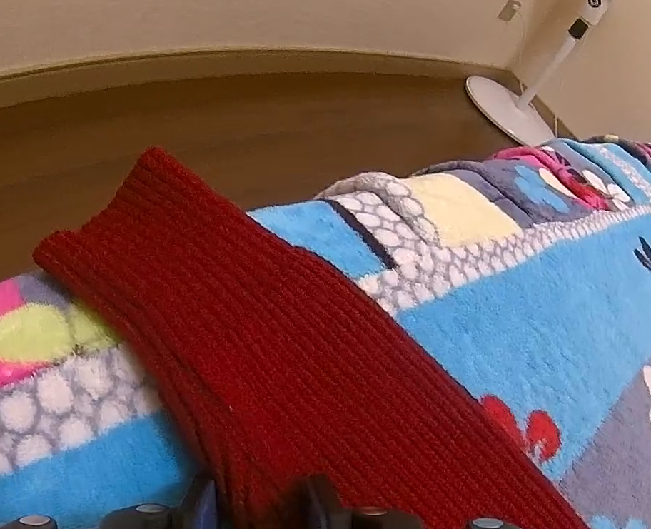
Taking depth into account, the red knit garment near (271, 338) and point (432, 360) are 0.065 m apart.
Taking depth into account, the floral blanket near (598, 307) and point (188, 250) are 0.288 m apart.
Taking depth into account, point (18, 91) and point (170, 383) are 0.959 m apart.
Taking depth into account, point (93, 204) and point (313, 345) are 0.757 m apart.
The distance between the lens and the red knit garment near (271, 338) is 0.190 m.
The distance from the camera to the floral blanket near (598, 307) is 0.344 m.
